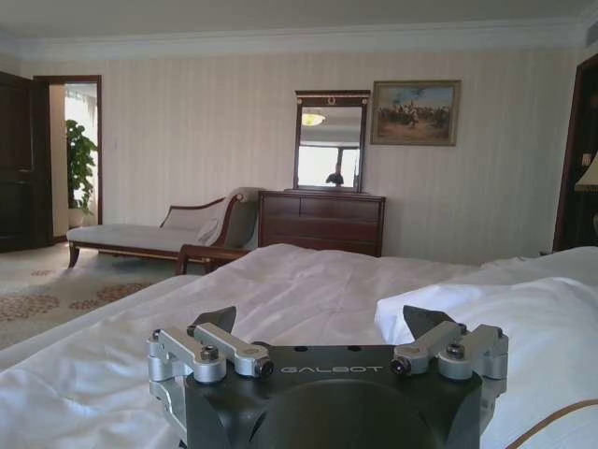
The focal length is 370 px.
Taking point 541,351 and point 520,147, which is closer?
point 541,351

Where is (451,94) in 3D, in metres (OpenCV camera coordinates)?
(1.360, -1.206, 3.295)

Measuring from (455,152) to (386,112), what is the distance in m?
0.73

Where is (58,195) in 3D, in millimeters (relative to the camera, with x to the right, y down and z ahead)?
(-2916, -393, 4429)

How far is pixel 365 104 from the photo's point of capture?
342.4 cm

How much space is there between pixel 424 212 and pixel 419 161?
480 mm

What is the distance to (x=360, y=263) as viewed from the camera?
1.52 metres

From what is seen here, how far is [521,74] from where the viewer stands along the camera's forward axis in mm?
3165

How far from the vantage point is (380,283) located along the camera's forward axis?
1241mm

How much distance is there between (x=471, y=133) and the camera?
10.815 feet

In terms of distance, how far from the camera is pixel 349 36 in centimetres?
342.5

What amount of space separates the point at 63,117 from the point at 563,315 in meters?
5.26

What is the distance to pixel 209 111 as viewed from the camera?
3.77m

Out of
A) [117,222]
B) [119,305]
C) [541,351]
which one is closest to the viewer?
[541,351]

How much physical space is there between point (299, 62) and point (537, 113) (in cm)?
218.1

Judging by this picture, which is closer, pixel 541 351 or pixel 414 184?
pixel 541 351

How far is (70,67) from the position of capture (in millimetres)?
4019

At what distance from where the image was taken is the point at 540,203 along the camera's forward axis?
3.23m

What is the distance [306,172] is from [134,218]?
6.501ft

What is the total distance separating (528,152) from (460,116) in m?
0.67

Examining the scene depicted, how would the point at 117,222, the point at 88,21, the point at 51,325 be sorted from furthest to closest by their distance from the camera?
1. the point at 117,222
2. the point at 88,21
3. the point at 51,325

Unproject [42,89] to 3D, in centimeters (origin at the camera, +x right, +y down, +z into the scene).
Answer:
(-289.6, -156.5, 412.6)

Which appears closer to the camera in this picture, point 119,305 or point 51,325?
point 119,305
